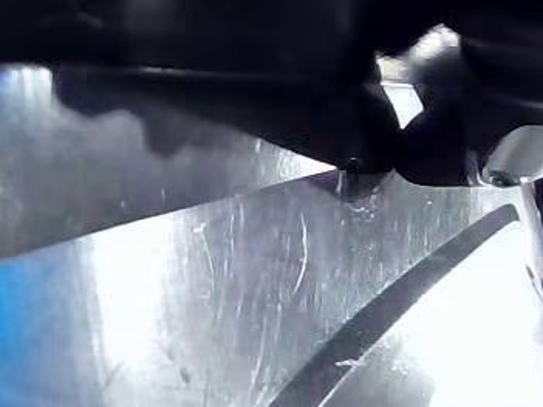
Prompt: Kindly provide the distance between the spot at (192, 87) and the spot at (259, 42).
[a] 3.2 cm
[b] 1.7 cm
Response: b

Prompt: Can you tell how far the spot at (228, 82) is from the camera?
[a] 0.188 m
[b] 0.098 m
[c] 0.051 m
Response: b

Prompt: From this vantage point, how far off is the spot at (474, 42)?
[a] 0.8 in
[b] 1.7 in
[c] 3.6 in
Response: c

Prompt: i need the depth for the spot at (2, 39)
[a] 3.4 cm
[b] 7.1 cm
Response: b

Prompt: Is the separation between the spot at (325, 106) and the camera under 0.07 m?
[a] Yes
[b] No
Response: b

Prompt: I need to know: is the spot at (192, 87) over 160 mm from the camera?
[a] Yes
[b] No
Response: b

